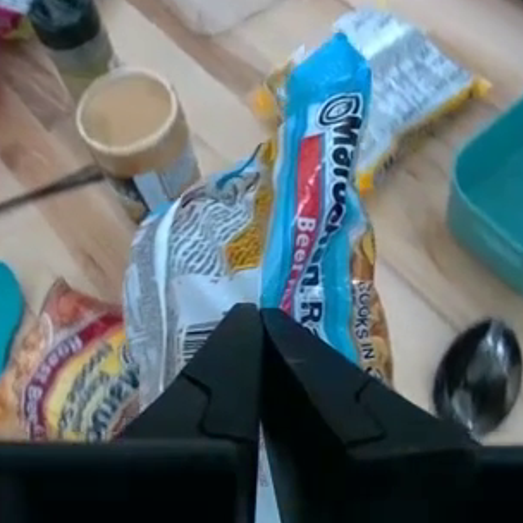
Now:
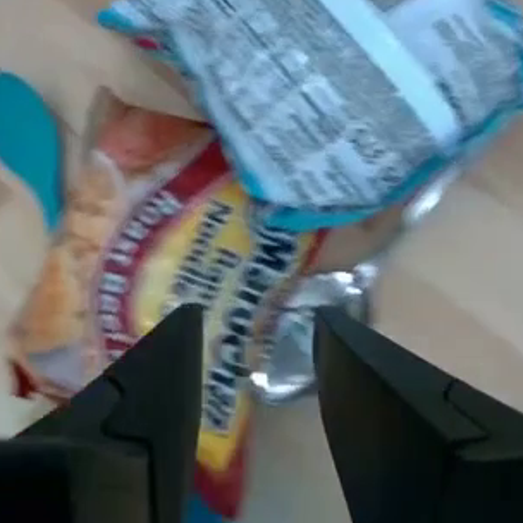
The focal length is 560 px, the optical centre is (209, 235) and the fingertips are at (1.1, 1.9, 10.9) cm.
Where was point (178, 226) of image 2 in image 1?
[78, 357]
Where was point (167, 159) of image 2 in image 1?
[83, 318]
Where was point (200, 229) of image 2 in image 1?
[91, 359]
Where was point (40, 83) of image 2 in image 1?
[22, 274]
